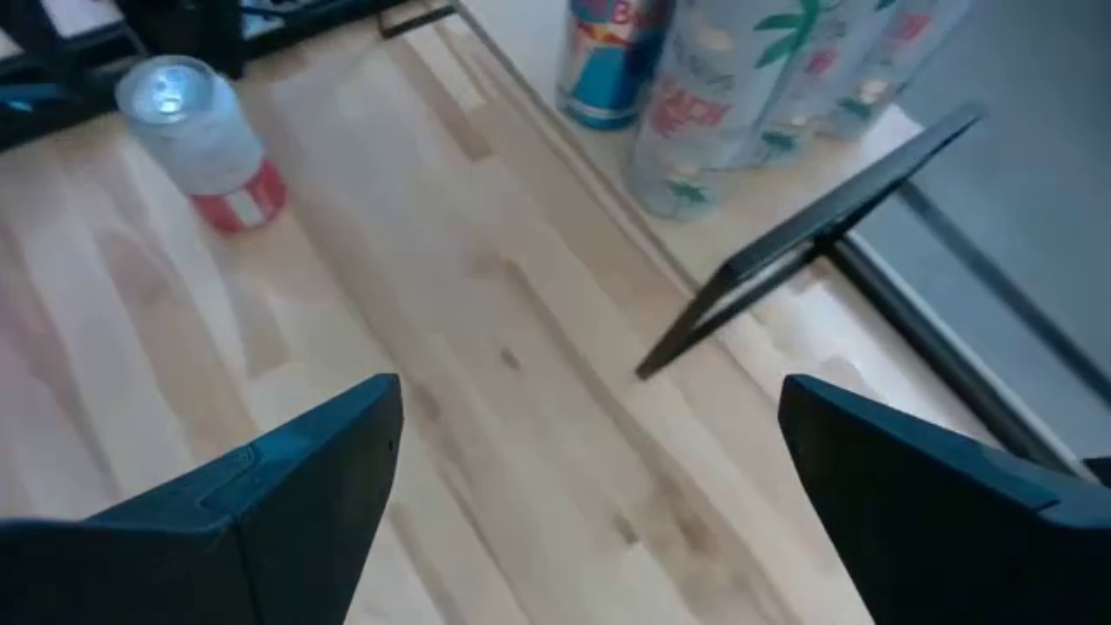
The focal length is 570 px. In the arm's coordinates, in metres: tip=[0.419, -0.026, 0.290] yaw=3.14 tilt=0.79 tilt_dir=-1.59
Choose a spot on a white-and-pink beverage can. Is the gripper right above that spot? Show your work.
White-and-pink beverage can: at (893, 51)
Where the gripper would land: (559, 525)
Error right in the picture ≈ 0.161 m
Error up in the picture ≈ 0.207 m
Picture right, in the arm's axes = (cos(yaw), sin(yaw)) = (cos(3.14), sin(3.14)) = (-1.000, 0.002)
Picture up, in the arm's axes = (-sin(yaw), cos(yaw)) = (-0.002, -1.000)
Move = error right × picture right + error up × picture up = 0.161 × (-1.000, 0.002) + 0.207 × (-0.002, -1.000) = (-0.161, -0.207) m
Target = tip + move = (0.419, -0.026) + (-0.161, -0.207) = (0.258, -0.233) m
Distance to move = √((-0.161)² + (-0.207)²) = 0.262 m
Lined up (within 0.02 m)? 0.262 ≥ 0.02, so no
